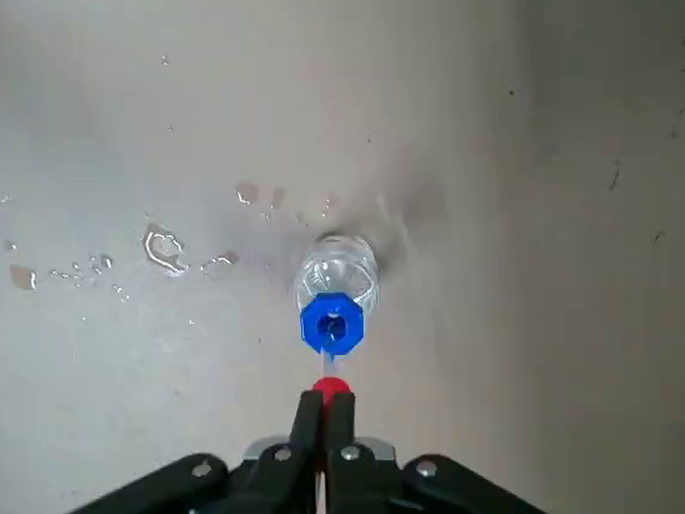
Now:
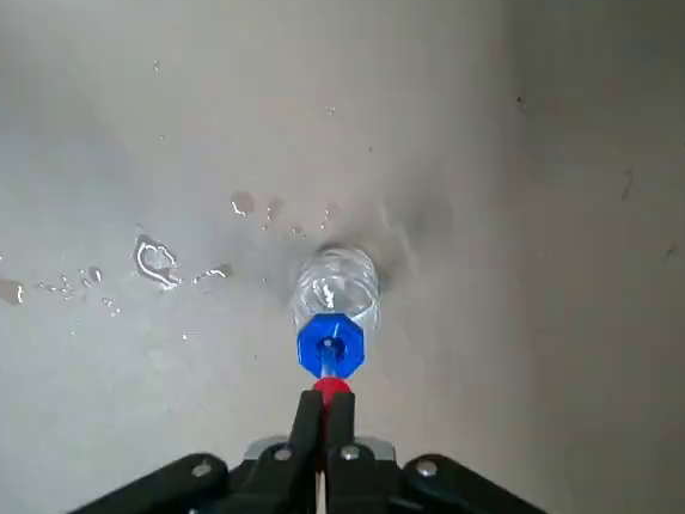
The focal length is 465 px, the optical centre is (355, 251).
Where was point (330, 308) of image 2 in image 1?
[330, 289]
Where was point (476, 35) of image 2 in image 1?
[470, 31]
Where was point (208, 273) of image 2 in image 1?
[214, 260]
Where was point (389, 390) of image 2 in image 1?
[387, 373]
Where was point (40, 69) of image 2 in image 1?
[54, 65]
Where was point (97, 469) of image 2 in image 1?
[106, 451]
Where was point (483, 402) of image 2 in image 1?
[479, 385]
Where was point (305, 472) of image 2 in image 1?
on the gripper
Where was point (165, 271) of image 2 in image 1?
[173, 259]
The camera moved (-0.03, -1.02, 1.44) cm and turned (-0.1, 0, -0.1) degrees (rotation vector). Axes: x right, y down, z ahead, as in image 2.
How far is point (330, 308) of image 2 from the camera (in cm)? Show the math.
Match in image 1: (330, 289)
Lens distortion: small
Corrected for the turn = (330, 289) rotated by (0.1, 0, 0.1) degrees = (330, 288)
Shift in y = 288 - 308 = -20 px
Pixels from centre = 288 - 251 = 37 px
Depth = (focal length · move down - pixels from centre · move ahead) / shift = (465 · (-1.02) - 37 · 1.44) / (-20) = (-474.3 - 53.28) / (-20) = -527.58 / (-20) = 26.4 cm
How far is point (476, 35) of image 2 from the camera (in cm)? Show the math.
Match in image 1: (470, 31)
Lens distortion: small
Corrected for the turn = (470, 31) rotated by (0.1, 0, 0.1) degrees = (470, 30)
Shift in x = 470 - 476 = -6 px, too small to triangulate
Depth by eye ≈ 29.4 cm
